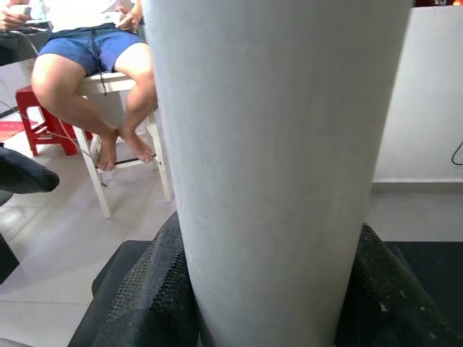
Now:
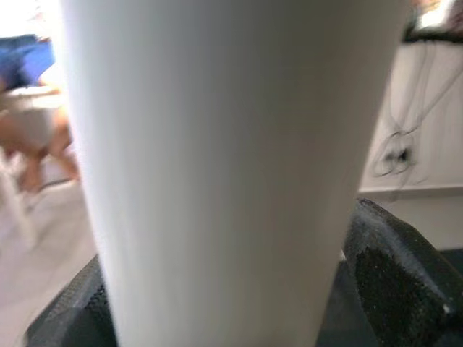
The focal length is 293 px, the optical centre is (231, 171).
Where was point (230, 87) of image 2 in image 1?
out of view
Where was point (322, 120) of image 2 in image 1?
out of view
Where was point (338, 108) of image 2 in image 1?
out of view
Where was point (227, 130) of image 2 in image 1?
out of view
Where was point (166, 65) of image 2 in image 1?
out of view
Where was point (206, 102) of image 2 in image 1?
out of view
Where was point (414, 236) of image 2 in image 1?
on the gripper
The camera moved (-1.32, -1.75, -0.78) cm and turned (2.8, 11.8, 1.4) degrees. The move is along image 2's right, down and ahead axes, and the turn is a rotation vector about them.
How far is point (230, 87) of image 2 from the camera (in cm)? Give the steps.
In image 1: out of view, so can't triangulate
Depth ≈ 3.7 cm
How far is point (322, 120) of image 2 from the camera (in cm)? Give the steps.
In image 1: out of view, so can't triangulate
Depth ≈ 4.0 cm
